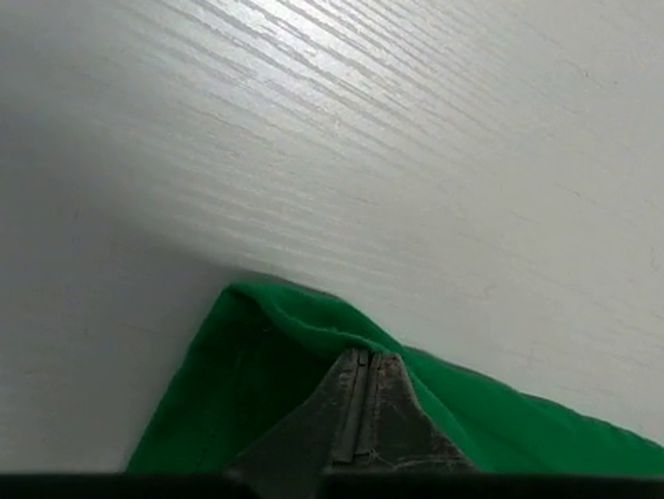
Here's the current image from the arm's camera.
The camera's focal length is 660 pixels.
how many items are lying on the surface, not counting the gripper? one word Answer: One
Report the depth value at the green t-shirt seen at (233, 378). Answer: Roughly 177 mm.
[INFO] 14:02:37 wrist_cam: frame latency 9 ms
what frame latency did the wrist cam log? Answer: The wrist cam logged a frame latency of 9 ms.
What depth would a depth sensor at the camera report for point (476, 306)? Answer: Roughly 199 mm.
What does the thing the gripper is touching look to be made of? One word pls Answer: Fabric
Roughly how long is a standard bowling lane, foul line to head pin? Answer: About 18.3 m (60 ft)
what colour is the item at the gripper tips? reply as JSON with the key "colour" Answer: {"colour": "green"}
